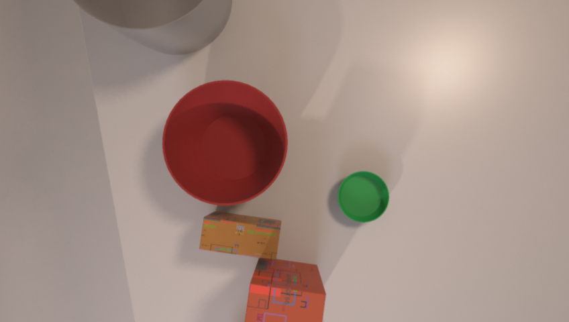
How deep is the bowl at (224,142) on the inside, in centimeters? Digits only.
6.6
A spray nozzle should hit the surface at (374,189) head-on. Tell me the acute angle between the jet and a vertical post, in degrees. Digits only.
0
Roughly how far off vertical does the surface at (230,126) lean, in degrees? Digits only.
90
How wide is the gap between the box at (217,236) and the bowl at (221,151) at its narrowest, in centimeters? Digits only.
1.5
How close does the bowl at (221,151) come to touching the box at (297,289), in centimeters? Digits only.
7.1
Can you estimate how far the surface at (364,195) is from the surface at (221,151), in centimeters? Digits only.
18.2
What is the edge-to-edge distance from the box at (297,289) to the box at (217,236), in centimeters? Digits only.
1.3
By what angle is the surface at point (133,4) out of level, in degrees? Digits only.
0
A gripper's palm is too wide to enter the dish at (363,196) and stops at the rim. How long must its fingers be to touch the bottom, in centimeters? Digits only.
1.4
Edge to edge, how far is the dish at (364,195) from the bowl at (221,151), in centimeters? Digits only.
7.7
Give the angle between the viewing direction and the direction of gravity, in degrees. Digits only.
2
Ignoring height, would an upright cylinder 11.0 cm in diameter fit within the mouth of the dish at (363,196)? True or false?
false
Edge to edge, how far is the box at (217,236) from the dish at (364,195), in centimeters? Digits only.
7.1
